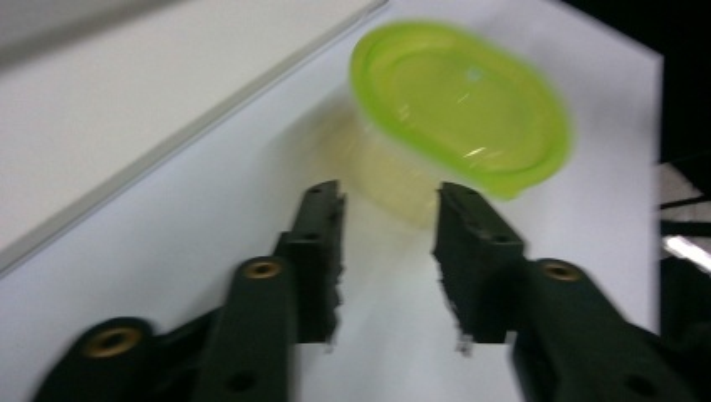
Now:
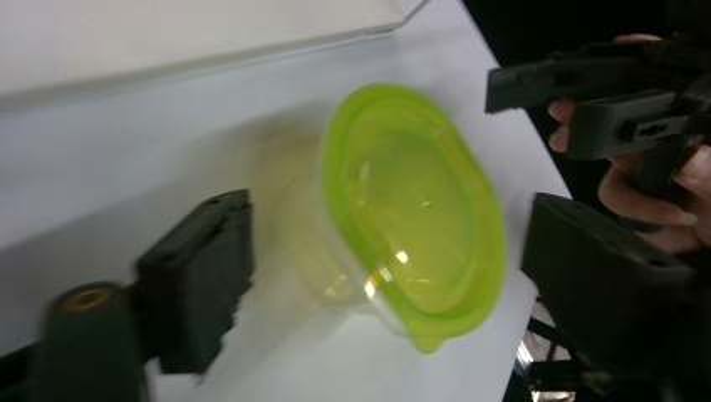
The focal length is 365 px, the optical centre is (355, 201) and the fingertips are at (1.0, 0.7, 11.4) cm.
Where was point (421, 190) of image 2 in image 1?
[456, 90]
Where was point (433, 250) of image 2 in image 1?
[491, 128]
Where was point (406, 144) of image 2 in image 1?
[423, 63]
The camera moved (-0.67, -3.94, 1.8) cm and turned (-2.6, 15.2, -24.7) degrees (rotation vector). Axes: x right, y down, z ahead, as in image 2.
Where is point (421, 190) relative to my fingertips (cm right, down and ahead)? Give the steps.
Match in image 1: (456, 90)
Lens distortion: small
Without the rotation = (456, 90) rotated by (2.6, -15.2, 24.7) degrees = (399, 109)
Disparity in y = 109 - 190 = -81 px
Pixels from centre = 109 - 201 = -92 px
Depth = (focal length * move down - pixels from centre * move ahead) / disparity = (365 * (-3.94) - (-92) * 1.8) / (-81) = (-1438.1 - (-165.6)) / (-81) = -1272.5 / (-81) = 15.7 cm
Right of the camera = (x - centre x) * depth / focal length = (421 - 355) * 15.7 / 365 = 2.8 cm
Down from the camera = (y - centre y) * depth / focal length = (190 - 201) * 15.7 / 365 = -0.5 cm
Offset = (right, down, depth) - fingertips = (2.8, -0.5, 15.7) - (1.0, 0.7, 11.4) = (1.8, -1.2, 4.3) cm
Is that point where the fingertips would close? no
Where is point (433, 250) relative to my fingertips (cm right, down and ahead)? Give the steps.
Match in image 1: (491, 128)
Lens distortion: small
Without the rotation = (491, 128) rotated by (2.6, -15.2, 24.7) degrees = (412, 157)
Disparity in y = 157 - 250 = -93 px
Pixels from centre = 157 - 201 = -44 px
Depth = (focal length * move down - pixels from centre * move ahead) / disparity = (365 * (-3.94) - (-44) * 1.8) / (-93) = (-1438.1 - (-79.2)) / (-93) = -1358.9 / (-93) = 14.6 cm
Right of the camera = (x - centre x) * depth / focal length = (433 - 355) * 14.6 / 365 = 3.1 cm
Down from the camera = (y - centre y) * depth / focal length = (250 - 201) * 14.6 / 365 = 2.0 cm
Offset = (right, down, depth) - fingertips = (3.1, 2.0, 14.6) - (1.0, 0.7, 11.4) = (2.1, 1.3, 3.2) cm
Is that point where the fingertips would close? no
